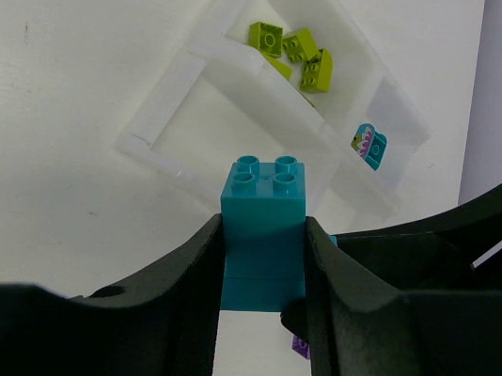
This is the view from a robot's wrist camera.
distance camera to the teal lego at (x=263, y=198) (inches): 5
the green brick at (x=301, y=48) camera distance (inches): 16
